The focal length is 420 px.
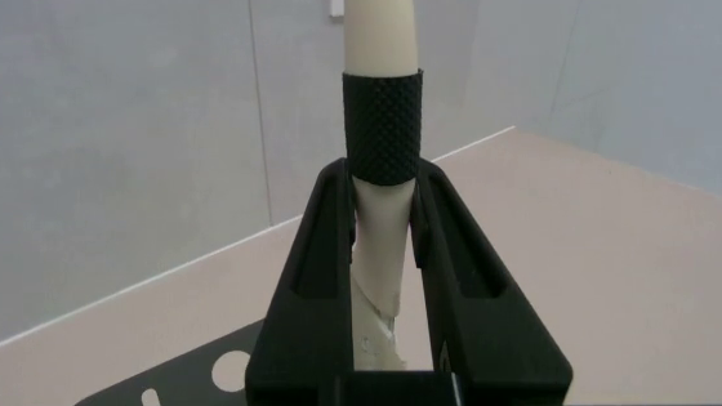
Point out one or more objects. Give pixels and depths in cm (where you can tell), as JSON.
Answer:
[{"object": "top plate", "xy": [199, 382]}, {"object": "handle", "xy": [379, 116], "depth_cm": 9.1}]

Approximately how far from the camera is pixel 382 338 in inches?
4.89

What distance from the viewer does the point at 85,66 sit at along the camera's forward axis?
0.315 metres

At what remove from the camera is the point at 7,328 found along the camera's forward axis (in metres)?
0.371

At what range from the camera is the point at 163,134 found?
1.239 feet

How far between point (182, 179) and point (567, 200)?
0.505m

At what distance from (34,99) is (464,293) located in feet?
1.185

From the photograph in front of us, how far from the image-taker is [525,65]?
27.50 inches

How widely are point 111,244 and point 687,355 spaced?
58.2 centimetres

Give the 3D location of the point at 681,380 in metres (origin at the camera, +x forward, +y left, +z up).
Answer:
(0.404, -0.306, -0.170)

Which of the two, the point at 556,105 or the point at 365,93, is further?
the point at 556,105

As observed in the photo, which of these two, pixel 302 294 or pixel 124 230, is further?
pixel 124 230

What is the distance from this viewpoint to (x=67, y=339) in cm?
38.4

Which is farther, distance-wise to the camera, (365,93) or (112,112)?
(112,112)

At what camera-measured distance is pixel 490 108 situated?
69.4 cm

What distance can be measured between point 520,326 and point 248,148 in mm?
409

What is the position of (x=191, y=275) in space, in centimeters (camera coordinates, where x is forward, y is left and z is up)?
(45.1, 18.6, -7.9)

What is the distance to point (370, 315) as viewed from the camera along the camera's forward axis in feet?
0.401
